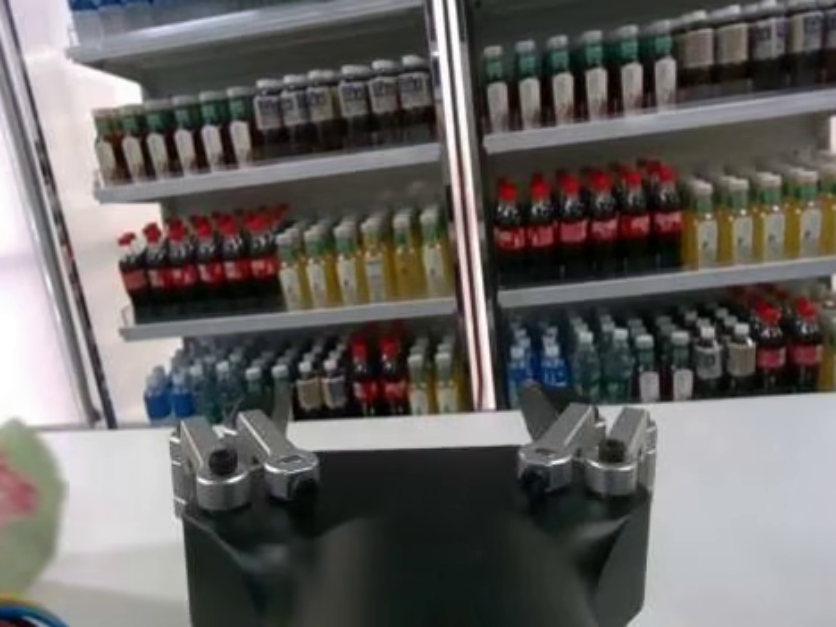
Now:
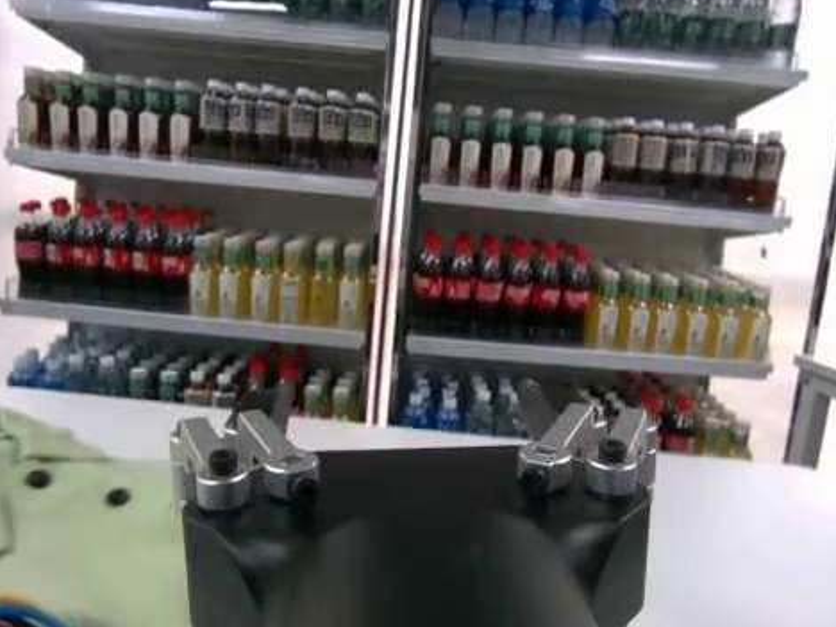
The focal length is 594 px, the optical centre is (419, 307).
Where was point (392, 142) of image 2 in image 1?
[446, 98]
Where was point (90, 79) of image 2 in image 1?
[150, 107]
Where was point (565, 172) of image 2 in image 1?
[635, 89]
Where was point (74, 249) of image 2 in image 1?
[172, 270]
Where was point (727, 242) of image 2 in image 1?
[835, 121]
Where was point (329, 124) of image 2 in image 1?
[380, 96]
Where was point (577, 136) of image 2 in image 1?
[643, 46]
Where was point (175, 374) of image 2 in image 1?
[285, 368]
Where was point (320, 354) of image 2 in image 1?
[417, 324]
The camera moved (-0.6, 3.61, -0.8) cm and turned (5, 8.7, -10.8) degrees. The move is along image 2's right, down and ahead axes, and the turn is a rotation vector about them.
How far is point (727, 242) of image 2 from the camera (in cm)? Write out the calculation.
In image 1: (835, 121)
Lens distortion: small
Corrected for the turn = (835, 121) rotated by (-5, -8.7, 10.8) degrees = (727, 254)
Shift in y = 254 − 242 = 12 px
Pixels from centre = 254 − 307 = -53 px
Depth = (focal length × move down − pixels from centre × move ahead) / shift = (594 × 3.61 − (-53) × (-0.8)) / 12 = (2144.34 − 42.4) / 12 = 2101.94 / 12 = 175.2 cm
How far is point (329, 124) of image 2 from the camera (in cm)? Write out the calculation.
In image 1: (380, 96)
Lens distortion: small
Corrected for the turn = (380, 96) rotated by (-5, -8.7, 10.8) degrees = (326, 138)
Shift in y = 138 − 124 = 14 px
Pixels from centre = 138 − 307 = -169 px
Depth = (focal length × move down − pixels from centre × move ahead) / shift = (594 × 3.61 − (-169) × (-0.8)) / 14 = (2144.34 − 135.2) / 14 = 2009.14 / 14 = 143.5 cm
